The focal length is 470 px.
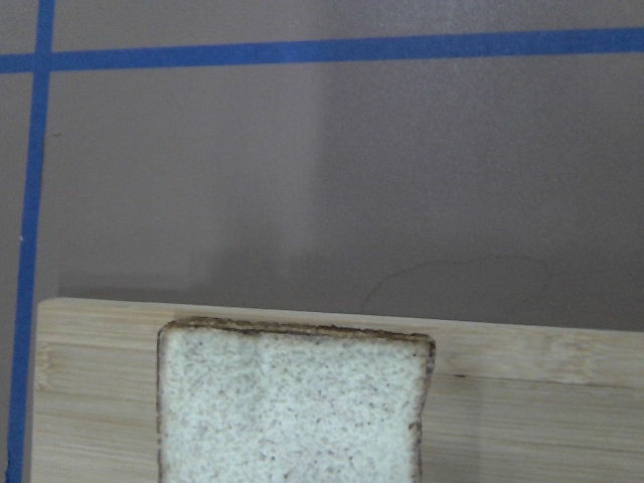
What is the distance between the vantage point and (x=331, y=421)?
0.181m

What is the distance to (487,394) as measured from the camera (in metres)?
0.177

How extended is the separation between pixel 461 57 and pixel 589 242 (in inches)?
3.73

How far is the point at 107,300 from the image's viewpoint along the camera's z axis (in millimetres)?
223

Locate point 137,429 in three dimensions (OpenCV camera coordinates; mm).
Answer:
(-82, 84, 206)

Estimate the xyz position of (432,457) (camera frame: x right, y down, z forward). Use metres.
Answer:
(0.042, 0.084, 0.180)

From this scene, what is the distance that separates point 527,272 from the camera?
19.4 cm

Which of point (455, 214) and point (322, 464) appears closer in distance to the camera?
point (322, 464)

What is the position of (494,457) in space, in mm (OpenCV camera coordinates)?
(65, 82, 175)

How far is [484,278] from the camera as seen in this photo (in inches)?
7.77

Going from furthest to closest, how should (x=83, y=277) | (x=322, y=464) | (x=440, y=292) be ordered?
1. (x=83, y=277)
2. (x=440, y=292)
3. (x=322, y=464)

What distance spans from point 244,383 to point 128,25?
18.6 centimetres

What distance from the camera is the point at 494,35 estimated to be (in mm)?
200

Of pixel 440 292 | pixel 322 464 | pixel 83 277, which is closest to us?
pixel 322 464

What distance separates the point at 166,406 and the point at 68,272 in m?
0.094

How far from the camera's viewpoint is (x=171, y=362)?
194mm

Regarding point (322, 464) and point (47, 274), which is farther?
point (47, 274)

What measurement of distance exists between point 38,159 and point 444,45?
211mm

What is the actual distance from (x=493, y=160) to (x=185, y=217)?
0.472 ft

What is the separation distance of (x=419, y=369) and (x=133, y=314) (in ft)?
0.420

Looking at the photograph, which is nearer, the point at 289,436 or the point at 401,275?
the point at 289,436

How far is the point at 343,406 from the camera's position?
180mm

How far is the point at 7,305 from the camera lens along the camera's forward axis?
24.4 cm
